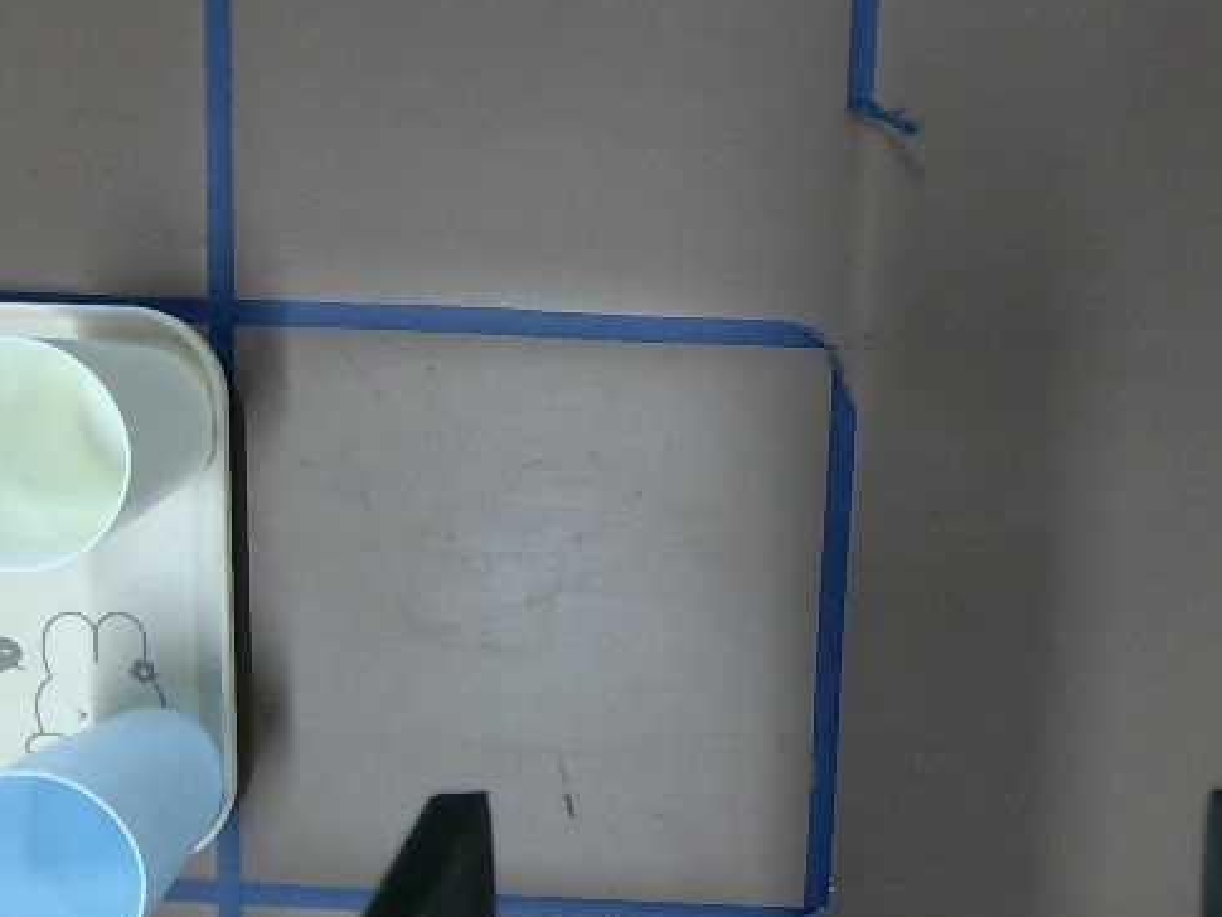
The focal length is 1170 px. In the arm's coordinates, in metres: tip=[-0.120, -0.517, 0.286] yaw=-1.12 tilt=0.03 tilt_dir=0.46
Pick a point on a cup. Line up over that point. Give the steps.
Cup: pixel (76, 832)
Going straight down, the gripper lands at: (808, 481)
Gap right in the picture ≈ -0.287 m
Gap up in the picture ≈ -0.130 m
Picture right, in the arm's axes = (cos(yaw), sin(yaw)) = (cos(-1.12), sin(-1.12)) = (0.436, -0.900)
Picture up, in the arm's axes = (-sin(yaw), cos(yaw)) = (0.900, 0.436)
Move = gap right × picture right + gap up × picture up = -0.287 × (0.436, -0.900) + (-0.130) × (0.900, 0.436) = (-0.242, 0.202) m
Goal = tip + move = (-0.120, -0.517) + (-0.242, 0.202) = (-0.362, -0.315) m
Distance to move = √((-0.242)² + 0.202²) = 0.315 m
Lined up before moving (within 0.02 m)? 0.315 ≥ 0.02, so no
